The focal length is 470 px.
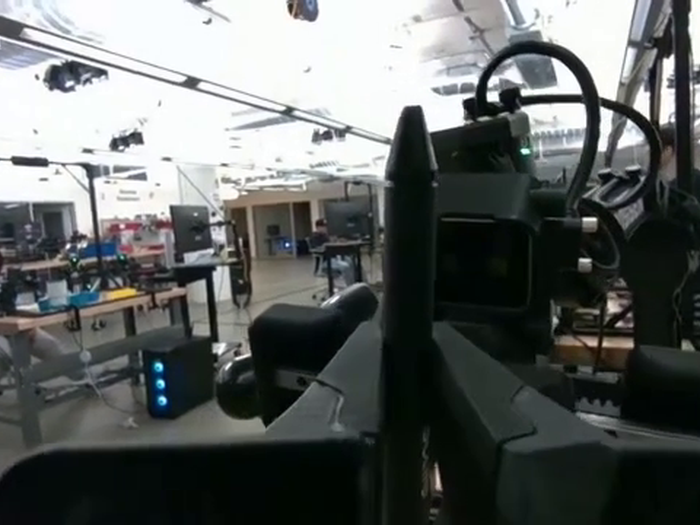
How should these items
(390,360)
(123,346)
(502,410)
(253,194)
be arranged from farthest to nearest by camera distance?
(253,194)
(123,346)
(390,360)
(502,410)

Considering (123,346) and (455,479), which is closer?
(455,479)

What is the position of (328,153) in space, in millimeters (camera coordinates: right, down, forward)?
(-253, -1350, 5909)

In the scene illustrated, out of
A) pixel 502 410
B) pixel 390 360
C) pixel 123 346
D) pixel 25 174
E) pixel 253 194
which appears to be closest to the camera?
pixel 502 410

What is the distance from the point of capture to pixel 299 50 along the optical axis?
4.42m

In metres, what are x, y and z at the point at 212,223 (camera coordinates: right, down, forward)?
(-1.338, -0.377, 4.688)

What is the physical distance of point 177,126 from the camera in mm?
5318

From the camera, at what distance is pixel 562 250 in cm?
20.2

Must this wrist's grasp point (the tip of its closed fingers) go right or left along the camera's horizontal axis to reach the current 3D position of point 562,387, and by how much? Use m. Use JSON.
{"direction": "right", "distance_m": 0.060}

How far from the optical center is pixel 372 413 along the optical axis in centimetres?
6.5

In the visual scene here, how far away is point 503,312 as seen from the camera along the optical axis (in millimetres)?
189

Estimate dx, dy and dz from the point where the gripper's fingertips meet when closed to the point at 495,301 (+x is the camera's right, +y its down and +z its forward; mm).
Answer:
(45, -4, 84)

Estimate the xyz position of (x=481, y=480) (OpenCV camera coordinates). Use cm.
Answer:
(1.8, 3.0, 6.4)

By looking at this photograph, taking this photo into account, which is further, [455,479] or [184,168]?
[184,168]

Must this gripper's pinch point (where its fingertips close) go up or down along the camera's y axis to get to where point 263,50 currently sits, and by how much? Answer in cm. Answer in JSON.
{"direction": "up", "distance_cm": 192.1}

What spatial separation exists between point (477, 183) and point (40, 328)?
3670 millimetres

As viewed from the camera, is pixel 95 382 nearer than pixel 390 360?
No

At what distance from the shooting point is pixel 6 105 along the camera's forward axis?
4.80m

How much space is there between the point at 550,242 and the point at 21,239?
4990mm

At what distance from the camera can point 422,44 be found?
187.72 inches

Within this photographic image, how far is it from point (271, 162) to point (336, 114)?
3.125 feet

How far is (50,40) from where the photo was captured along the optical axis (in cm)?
304.2

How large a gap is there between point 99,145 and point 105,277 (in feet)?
7.41

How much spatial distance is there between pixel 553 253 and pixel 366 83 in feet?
17.73

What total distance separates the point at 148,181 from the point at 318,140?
196.6 cm

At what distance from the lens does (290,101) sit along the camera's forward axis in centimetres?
508.8

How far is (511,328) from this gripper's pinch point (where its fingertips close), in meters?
0.09
